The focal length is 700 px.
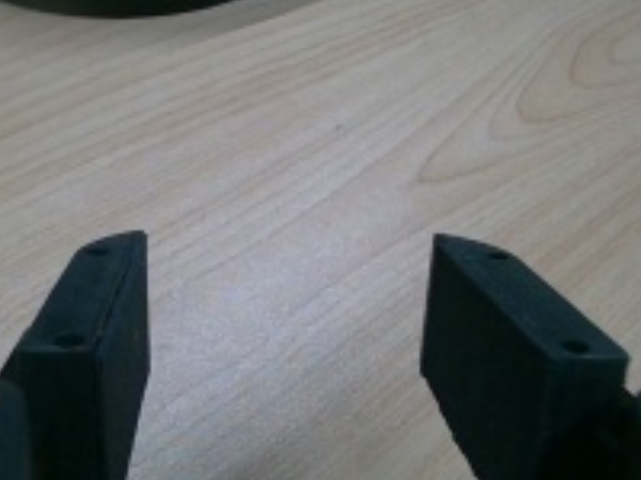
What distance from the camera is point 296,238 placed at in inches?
6.67

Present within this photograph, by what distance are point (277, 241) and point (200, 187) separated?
2.5cm

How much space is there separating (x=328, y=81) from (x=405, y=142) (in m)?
0.031

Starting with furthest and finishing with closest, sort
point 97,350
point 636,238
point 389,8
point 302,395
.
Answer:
1. point 389,8
2. point 636,238
3. point 302,395
4. point 97,350

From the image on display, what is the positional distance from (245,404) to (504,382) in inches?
2.73

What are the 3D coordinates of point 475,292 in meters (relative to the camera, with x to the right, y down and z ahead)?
(0.019, 0.007, 0.089)

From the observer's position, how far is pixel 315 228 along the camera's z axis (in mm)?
173

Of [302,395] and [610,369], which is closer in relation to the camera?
[610,369]

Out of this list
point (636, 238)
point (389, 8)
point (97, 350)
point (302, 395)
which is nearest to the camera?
point (97, 350)

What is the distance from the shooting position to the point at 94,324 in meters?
0.073

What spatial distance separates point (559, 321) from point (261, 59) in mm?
153

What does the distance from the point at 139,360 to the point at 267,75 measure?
0.437 feet

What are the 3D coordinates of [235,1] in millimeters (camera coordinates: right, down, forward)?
(-29, -79, 230)

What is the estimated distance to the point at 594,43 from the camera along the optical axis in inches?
9.83

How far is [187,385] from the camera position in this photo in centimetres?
13.9

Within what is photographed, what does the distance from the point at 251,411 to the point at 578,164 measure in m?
0.122

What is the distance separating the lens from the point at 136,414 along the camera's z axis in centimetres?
8.7

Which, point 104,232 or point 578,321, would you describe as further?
point 104,232

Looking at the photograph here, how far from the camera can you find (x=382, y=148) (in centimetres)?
19.6

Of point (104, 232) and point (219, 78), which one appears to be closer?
point (104, 232)

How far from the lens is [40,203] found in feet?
0.529

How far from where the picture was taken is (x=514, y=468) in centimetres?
8.1

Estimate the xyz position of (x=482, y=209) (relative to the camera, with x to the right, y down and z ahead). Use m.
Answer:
(0.041, -0.008, 0.188)
